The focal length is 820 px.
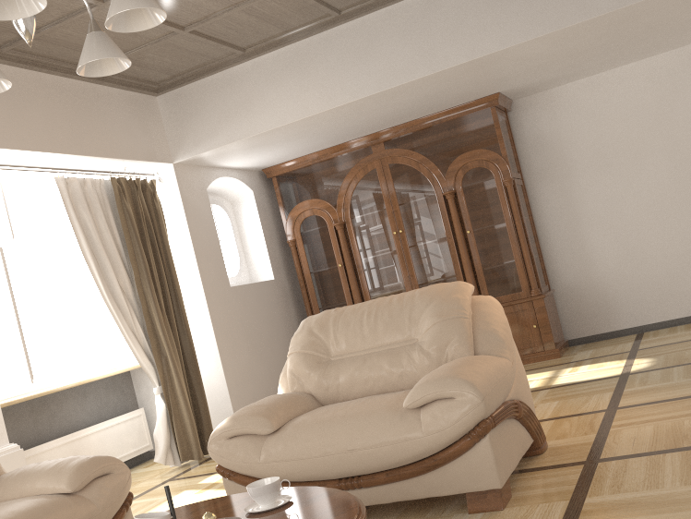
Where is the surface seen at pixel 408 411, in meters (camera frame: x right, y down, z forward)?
(0.25, 0.62, 3.30)

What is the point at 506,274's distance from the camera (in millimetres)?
7065

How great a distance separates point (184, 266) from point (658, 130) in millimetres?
4171

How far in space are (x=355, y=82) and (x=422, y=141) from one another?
1478 millimetres

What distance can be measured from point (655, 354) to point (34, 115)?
456cm

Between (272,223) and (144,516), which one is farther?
(272,223)

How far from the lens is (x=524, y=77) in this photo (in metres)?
6.60

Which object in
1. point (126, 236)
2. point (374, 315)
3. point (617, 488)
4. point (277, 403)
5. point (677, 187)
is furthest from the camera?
point (677, 187)

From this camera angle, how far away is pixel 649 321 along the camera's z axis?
7160 mm

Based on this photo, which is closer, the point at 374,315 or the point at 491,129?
the point at 374,315

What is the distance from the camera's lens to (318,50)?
239 inches

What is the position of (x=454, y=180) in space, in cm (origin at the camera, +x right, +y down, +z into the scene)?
(95, -69, 719)

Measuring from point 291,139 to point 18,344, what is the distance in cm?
276

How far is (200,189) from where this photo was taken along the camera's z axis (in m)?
6.89

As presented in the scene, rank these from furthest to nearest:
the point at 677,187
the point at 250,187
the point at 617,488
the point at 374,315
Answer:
1. the point at 250,187
2. the point at 677,187
3. the point at 374,315
4. the point at 617,488

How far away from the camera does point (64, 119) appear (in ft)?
18.2

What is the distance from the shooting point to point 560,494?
10.4 feet

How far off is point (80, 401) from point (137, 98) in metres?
2.38

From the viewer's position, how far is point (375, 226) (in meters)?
7.50

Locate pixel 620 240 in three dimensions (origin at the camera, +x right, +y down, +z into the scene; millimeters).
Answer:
(2428, -166, 7218)

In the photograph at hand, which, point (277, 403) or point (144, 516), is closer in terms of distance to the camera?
point (144, 516)

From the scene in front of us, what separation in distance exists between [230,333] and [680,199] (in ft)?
13.1

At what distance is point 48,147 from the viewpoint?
17.5 feet
